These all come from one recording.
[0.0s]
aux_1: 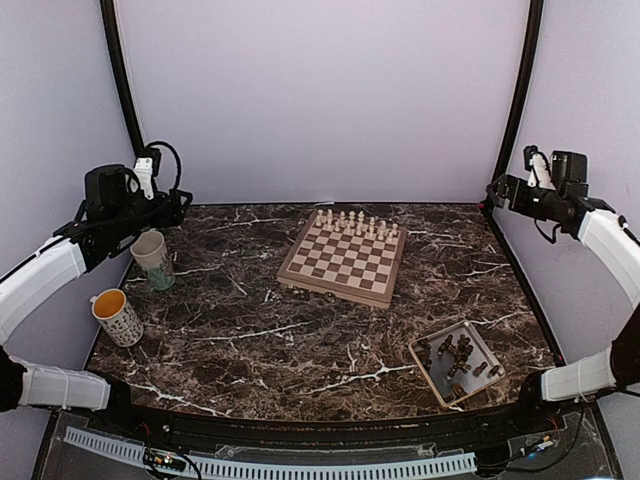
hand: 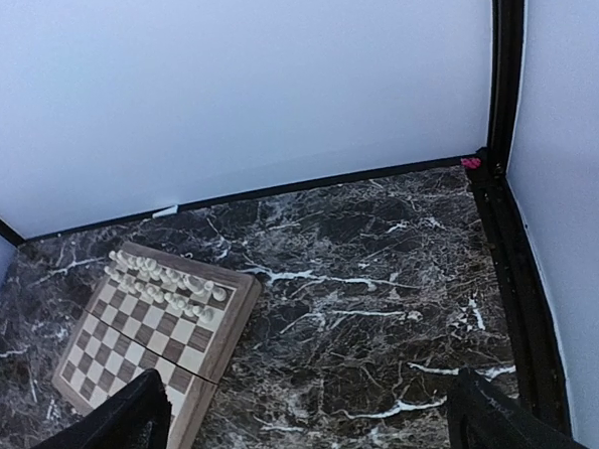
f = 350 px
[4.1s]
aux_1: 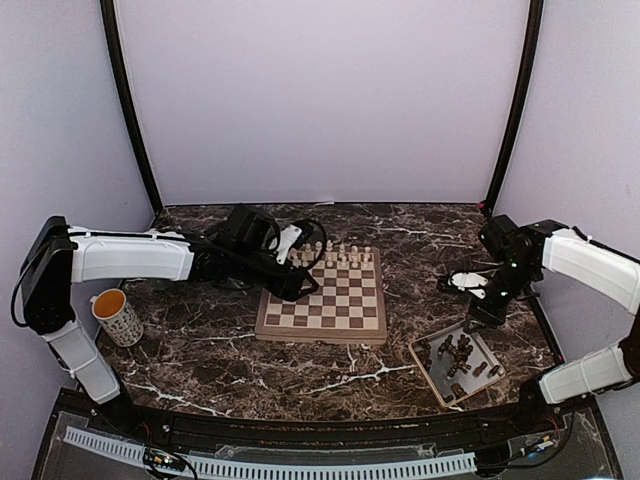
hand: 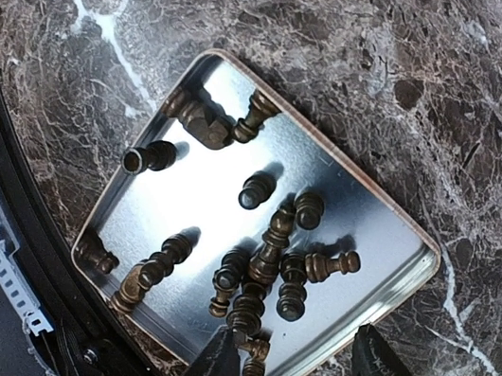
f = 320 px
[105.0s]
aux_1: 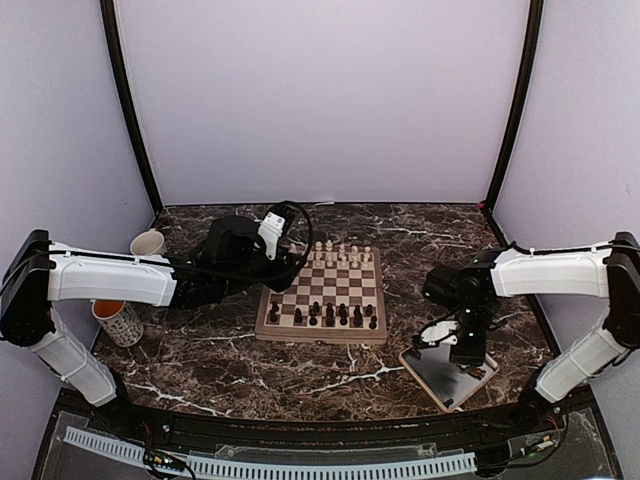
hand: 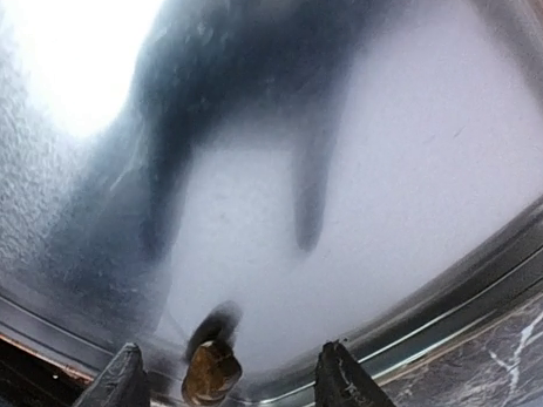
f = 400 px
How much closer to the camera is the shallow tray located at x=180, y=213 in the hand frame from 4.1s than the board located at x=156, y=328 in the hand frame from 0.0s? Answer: 245mm
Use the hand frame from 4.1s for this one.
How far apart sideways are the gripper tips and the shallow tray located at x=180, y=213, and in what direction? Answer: Left: 66mm
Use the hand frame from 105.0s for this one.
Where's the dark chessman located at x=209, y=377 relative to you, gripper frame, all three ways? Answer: Left: 7mm / down: 29mm / forward: 15mm
